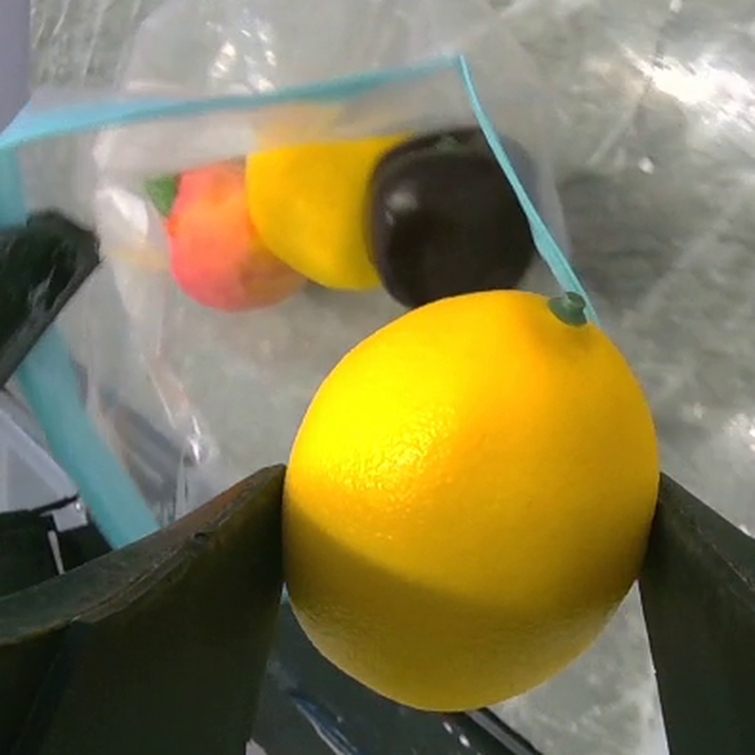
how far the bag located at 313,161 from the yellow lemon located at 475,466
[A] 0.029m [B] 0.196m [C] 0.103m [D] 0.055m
B

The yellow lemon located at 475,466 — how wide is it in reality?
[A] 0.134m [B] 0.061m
B

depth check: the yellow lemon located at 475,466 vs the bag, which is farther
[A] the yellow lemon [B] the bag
B

